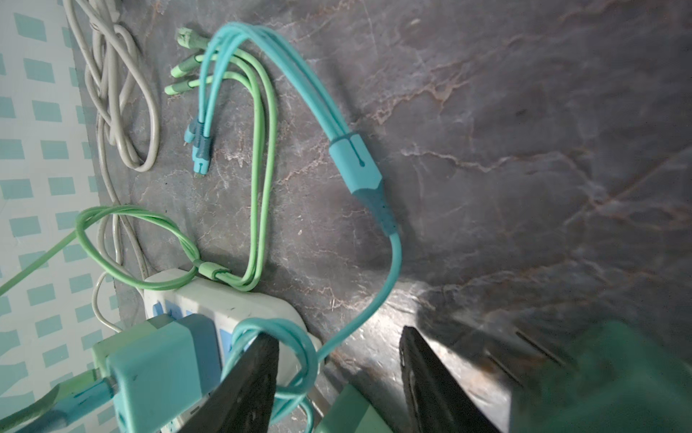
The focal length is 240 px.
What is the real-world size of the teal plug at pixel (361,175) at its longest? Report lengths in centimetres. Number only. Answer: 4.2
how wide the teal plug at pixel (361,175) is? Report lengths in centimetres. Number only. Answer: 1.4
